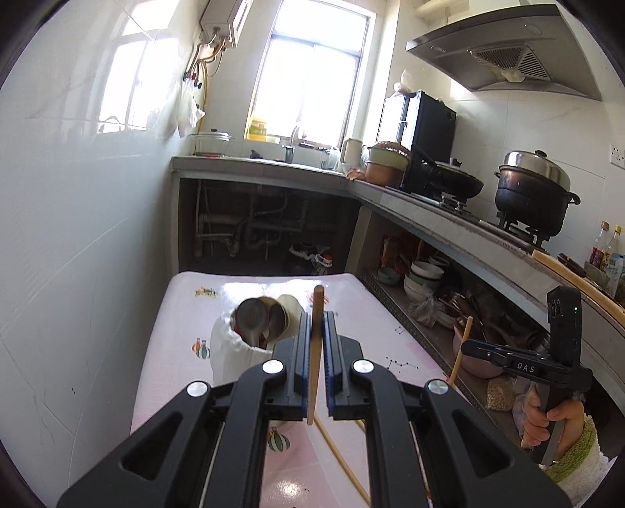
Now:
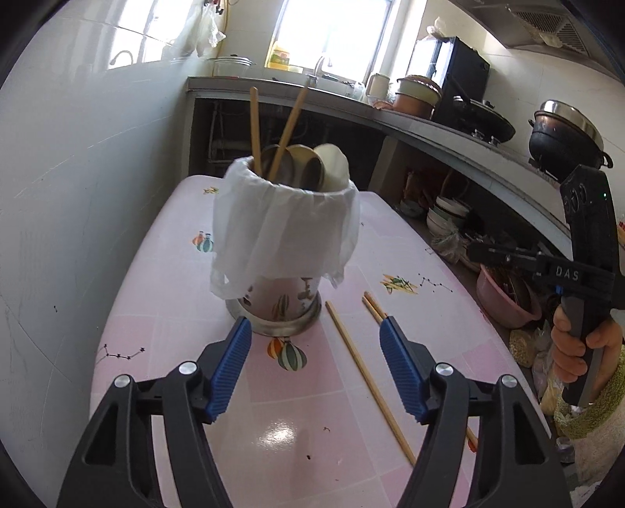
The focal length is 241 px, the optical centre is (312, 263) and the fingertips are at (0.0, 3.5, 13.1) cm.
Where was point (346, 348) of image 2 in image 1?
[320, 432]
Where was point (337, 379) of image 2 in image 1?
[313, 455]
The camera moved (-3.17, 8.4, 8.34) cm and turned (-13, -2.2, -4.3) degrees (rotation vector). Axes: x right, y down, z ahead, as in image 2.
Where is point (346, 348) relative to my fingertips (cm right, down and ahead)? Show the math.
Same point in image 1: (320, 432)
Lens distortion: too large to triangulate
Estimated depth ≈ 26.4 cm
Right of the camera ≈ 3.9 cm
Down from the camera ≈ 9.8 cm
Offset = (right, down, depth) − fingertips = (3.9, 9.8, 26.4) − (0.0, 3.5, 13.1) = (3.9, 6.3, 13.3) cm
Would the fingertips close on that exact spot? no
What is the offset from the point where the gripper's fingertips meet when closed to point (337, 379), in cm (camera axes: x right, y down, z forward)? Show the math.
Same point in image 1: (313, 455)
Lens distortion: too large to triangulate
Estimated depth ≈ 22.9 cm
Right of the camera ≈ 2.6 cm
Down from the camera ≈ 12.1 cm
Offset = (right, down, depth) − fingertips = (2.6, 12.1, 22.9) − (0.0, 3.5, 13.1) = (2.6, 8.6, 9.8) cm
Would the fingertips close on that exact spot? no
